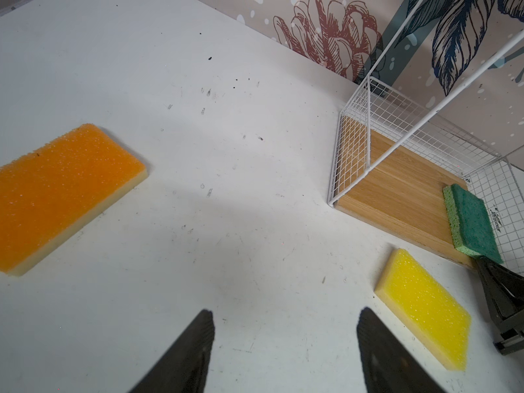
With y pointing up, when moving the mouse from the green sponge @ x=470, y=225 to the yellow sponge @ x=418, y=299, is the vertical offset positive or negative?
Negative
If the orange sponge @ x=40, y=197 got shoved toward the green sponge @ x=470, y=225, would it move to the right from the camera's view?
Yes
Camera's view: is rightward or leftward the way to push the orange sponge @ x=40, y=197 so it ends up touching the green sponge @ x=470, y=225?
Rightward
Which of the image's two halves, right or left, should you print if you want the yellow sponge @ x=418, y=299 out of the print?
Left
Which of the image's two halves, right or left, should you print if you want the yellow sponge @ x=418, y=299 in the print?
Right
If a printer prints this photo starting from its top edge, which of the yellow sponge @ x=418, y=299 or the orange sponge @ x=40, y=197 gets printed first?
The orange sponge
